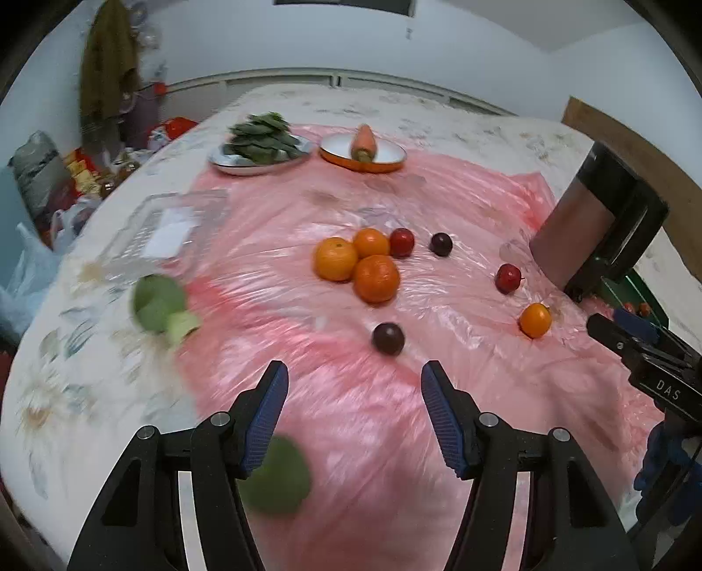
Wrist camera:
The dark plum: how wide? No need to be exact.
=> 3 centimeters
